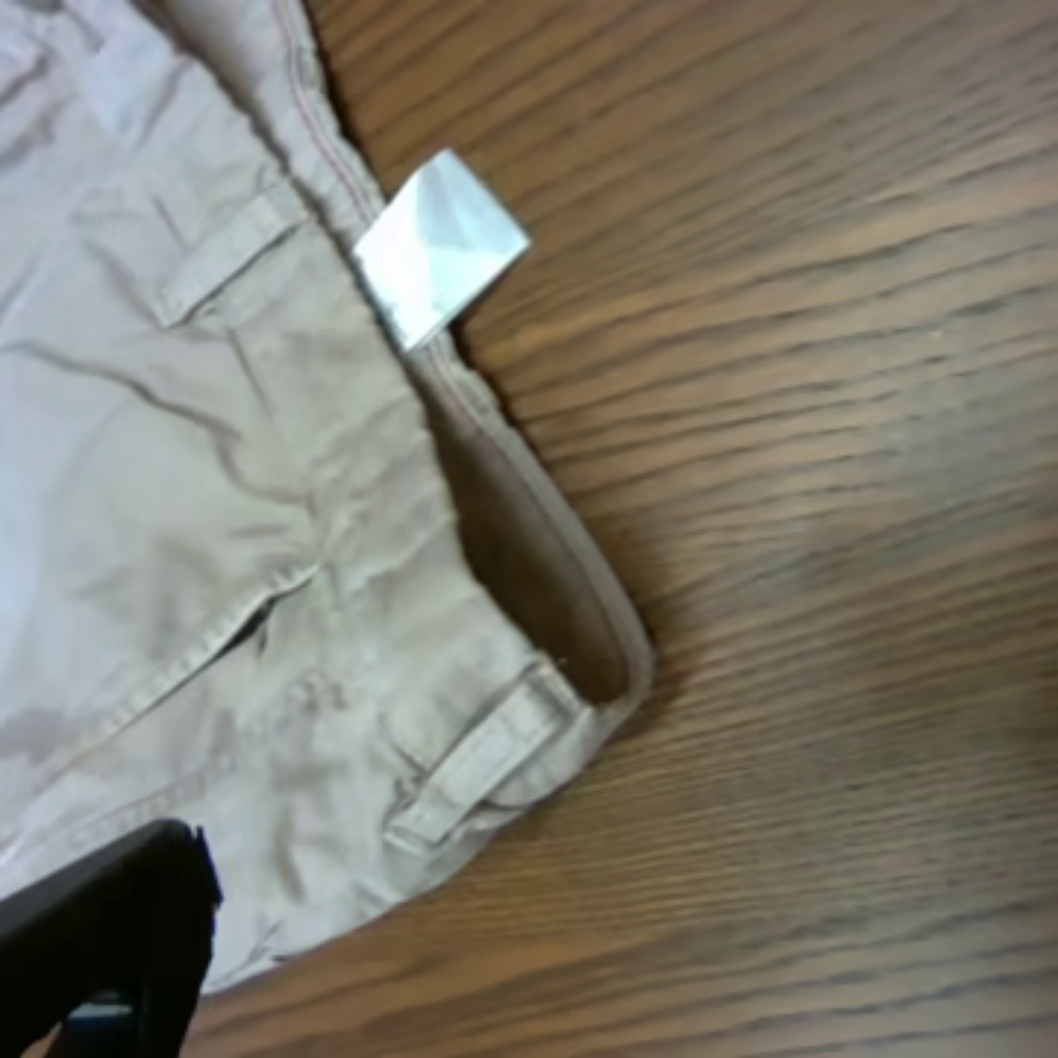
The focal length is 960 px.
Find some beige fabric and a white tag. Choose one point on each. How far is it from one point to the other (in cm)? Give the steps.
Beige fabric: pixel (113, 606), depth ≈ 27.4 cm
White tag: pixel (445, 239), depth ≈ 25.3 cm
Difference across the image ≈ 14.2 cm
Depth difference = 27.4 - 25.3 = 2.1 cm
Total distance = √(difference across the image² + depth difference²) = √(14.2² + 2.1²) = 14.4 cm
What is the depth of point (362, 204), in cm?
26.1
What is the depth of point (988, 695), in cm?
21.7
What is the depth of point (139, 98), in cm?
25.7
